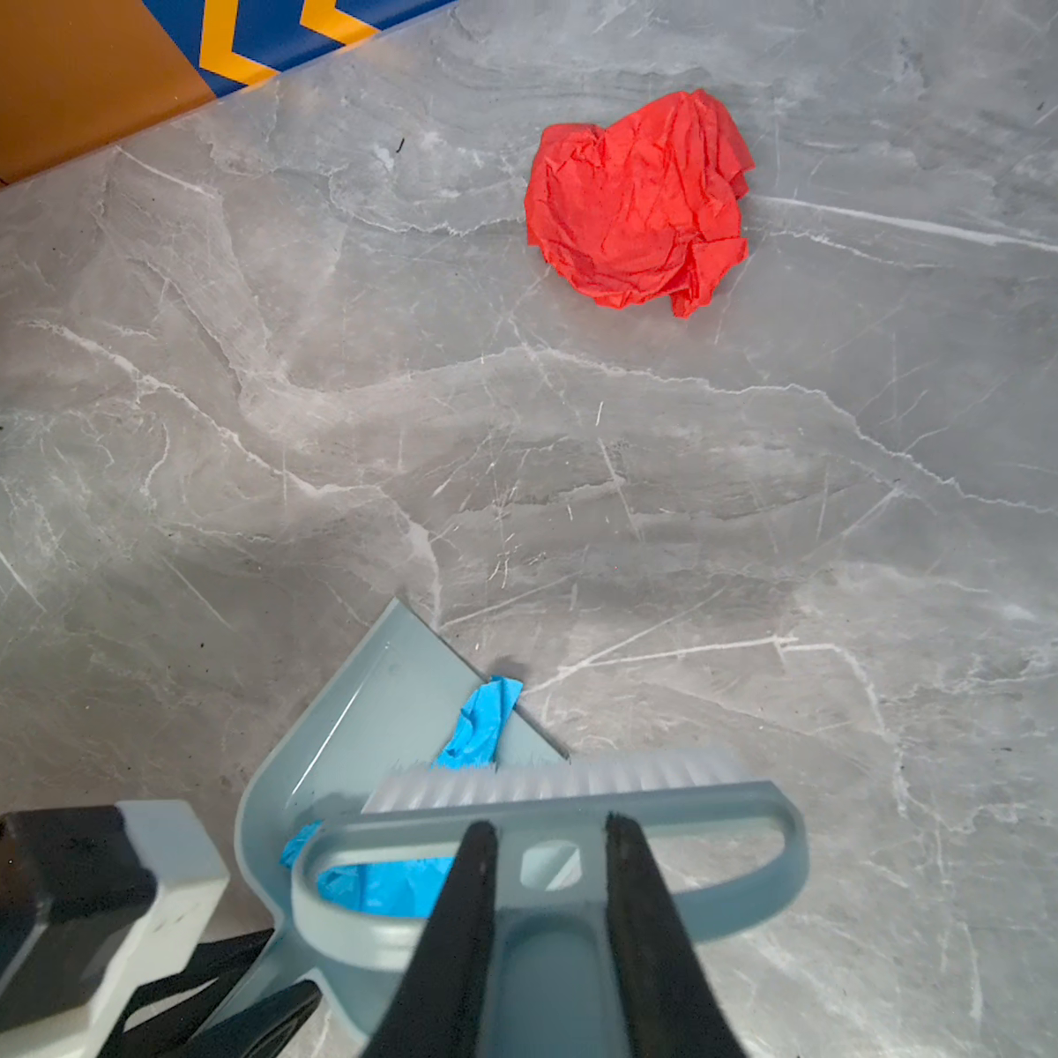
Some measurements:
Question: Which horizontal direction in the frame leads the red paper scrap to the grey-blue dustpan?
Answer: left

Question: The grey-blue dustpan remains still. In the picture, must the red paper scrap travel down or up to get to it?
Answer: down

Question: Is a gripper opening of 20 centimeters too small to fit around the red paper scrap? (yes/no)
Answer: no

